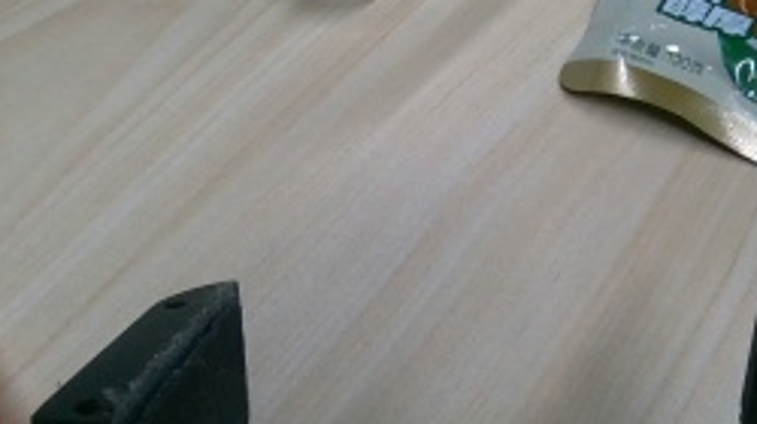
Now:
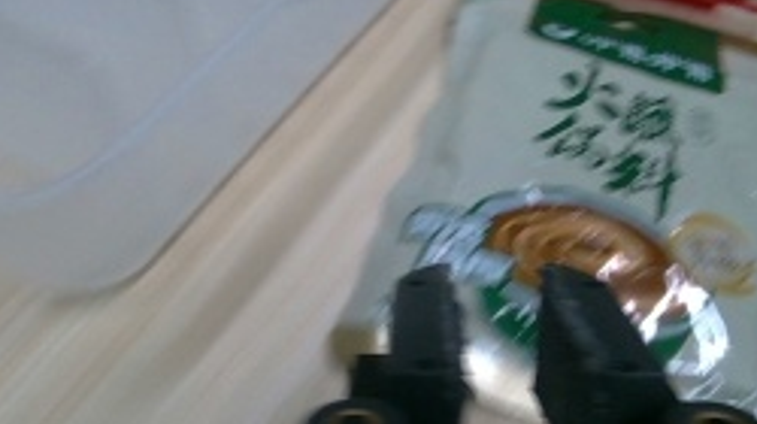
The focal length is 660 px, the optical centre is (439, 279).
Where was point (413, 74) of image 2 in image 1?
out of view
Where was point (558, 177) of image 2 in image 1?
out of view
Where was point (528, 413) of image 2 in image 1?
out of view
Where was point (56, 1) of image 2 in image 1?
out of view
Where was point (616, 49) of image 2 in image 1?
out of view
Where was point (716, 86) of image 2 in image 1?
out of view
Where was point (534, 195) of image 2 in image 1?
out of view
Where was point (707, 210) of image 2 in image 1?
out of view
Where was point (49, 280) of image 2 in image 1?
out of view
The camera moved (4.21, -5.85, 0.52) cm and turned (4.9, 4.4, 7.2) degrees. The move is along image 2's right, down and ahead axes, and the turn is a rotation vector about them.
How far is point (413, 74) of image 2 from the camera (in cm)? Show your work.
Match in image 1: out of view, so can't triangulate
Depth: about 23.6 cm
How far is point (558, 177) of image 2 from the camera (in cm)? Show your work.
Match in image 1: out of view, so can't triangulate
Depth: about 20.0 cm
